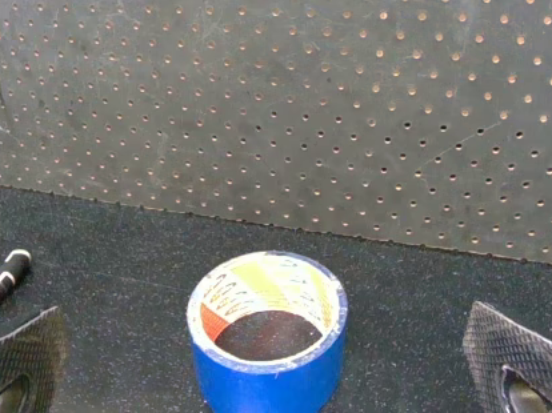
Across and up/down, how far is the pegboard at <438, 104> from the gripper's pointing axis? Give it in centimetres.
right: 11.8 / down: 2.8

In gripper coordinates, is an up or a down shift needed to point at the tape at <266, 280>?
down

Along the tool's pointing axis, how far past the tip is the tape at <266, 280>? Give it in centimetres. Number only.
14.5

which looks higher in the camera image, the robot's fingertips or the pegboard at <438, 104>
the pegboard at <438, 104>

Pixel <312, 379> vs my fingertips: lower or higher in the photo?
lower

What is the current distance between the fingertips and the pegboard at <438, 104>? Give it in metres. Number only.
0.257

